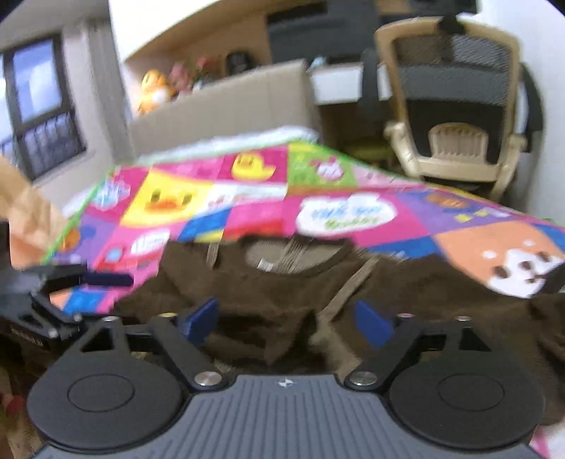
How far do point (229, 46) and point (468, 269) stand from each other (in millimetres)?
1822

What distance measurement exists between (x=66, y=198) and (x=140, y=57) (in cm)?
141.3

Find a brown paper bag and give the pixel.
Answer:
(21, 212)

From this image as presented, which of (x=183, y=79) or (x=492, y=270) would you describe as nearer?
(x=492, y=270)

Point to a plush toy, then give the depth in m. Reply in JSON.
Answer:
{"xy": [155, 88], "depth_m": 1.329}

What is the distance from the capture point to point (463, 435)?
0.104 feet

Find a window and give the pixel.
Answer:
[39,106]

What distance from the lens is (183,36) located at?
1297 mm

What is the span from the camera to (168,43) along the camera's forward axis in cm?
134.0

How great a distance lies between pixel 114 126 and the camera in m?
1.99

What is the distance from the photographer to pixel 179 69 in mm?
1236

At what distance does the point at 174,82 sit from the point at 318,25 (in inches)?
35.24

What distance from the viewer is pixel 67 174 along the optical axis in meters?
1.76

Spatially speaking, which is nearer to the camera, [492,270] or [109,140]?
[492,270]

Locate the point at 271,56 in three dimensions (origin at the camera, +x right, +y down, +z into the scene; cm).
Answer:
(-7.5, -85.7, 101.2)

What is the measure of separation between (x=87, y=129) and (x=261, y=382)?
111.23 inches

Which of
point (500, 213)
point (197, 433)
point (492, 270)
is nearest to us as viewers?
point (197, 433)

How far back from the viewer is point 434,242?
0.23 metres

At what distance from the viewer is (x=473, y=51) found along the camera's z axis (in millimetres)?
446

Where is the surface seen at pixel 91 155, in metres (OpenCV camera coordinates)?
(-1.873, -0.822, 1.931)

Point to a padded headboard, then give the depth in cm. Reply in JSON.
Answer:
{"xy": [230, 102], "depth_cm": 111.3}
